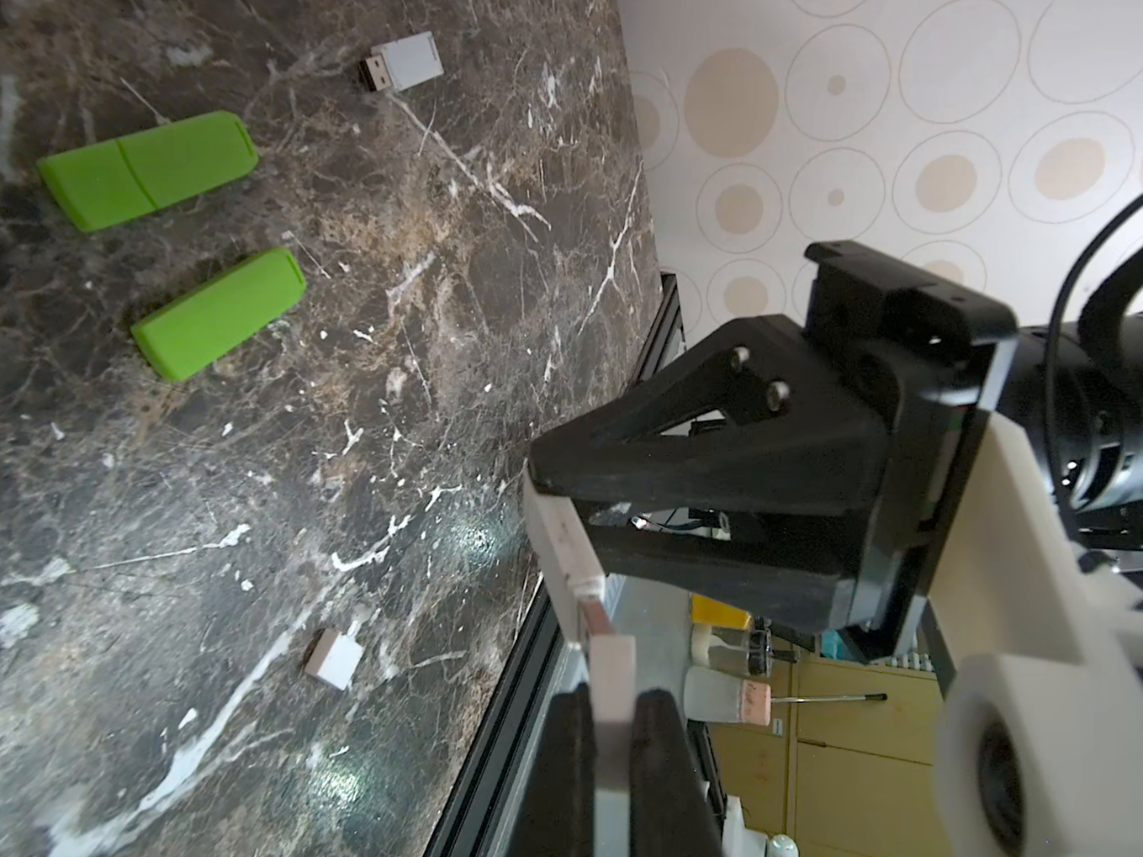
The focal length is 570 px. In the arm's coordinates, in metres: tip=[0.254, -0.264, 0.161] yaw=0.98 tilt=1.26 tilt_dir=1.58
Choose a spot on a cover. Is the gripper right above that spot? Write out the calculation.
Cover: at (614, 677)
Where the gripper would land: (609, 721)
Error right in the picture ≈ -0.003 m
Error up in the picture ≈ 0.008 m
Picture right, in the arm's axes = (cos(yaw), sin(yaw)) = (cos(0.98), sin(0.98)) = (0.557, 0.830)
Picture up, in the arm's axes = (-sin(yaw), cos(yaw)) = (-0.830, 0.557)
Move = error right * picture right + error up * picture up = -0.003 * (0.557, 0.830) + 0.008 * (-0.830, 0.557) = (-0.008, 0.002) m
Target = tip + move = (0.254, -0.264) + (-0.008, 0.002) = (0.246, -0.262) m
Distance to move = sqrt((-0.008)^2 + 0.002^2) = 0.008 m
Lined up (within 0.02 m)? 0.008 < 0.02, so yes
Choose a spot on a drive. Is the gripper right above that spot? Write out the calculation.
Drive: at (563, 545)
Where the gripper would land: (609, 721)
Error right in the picture ≈ 0.024 m, ignoring height (the point only appears left of the landing spot because of the viewpoint)
Error up in the picture ≈ 0.023 m
Picture right, in the arm's axes = (cos(yaw), sin(yaw)) = (cos(0.98), sin(0.98)) = (0.557, 0.830)
Picture up, in the arm's axes = (-sin(yaw), cos(yaw)) = (-0.830, 0.557)
Move = error right * picture right + error up * picture up = 0.024 * (0.557, 0.830) + 0.023 * (-0.830, 0.557) = (-0.006, 0.033) m
Target = tip + move = (0.254, -0.264) + (-0.006, 0.033) = (0.248, -0.231) m
Distance to move = sqrt((-0.006)^2 + 0.033^2) = 0.034 m
Lined up (within 0.02 m)? 0.034 >= 0.02, so no
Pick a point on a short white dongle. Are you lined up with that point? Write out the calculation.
Short white dongle: at (404, 61)
Where the gripper would land: (609, 721)
Error right in the picture ≈ 0.101 m, ignoring height (the point only appears left of the landing spot because of the viewpoint)
Error up in the picture ≈ 0.212 m
Picture right, in the arm's axes = (cos(yaw), sin(yaw)) = (cos(0.98), sin(0.98)) = (0.557, 0.830)
Picture up, in the arm's axes = (-sin(yaw), cos(yaw)) = (-0.830, 0.557)
Move = error right * picture right + error up * picture up = 0.101 * (0.557, 0.830) + 0.212 * (-0.830, 0.557) = (-0.120, 0.202) m
Target = tip + move = (0.254, -0.264) + (-0.120, 0.202) = (0.134, -0.062) m
Distance to move = sqrt((-0.120)^2 + 0.202^2) = 0.235 m
Lined up (within 0.02 m)? 0.235 >= 0.02, so no
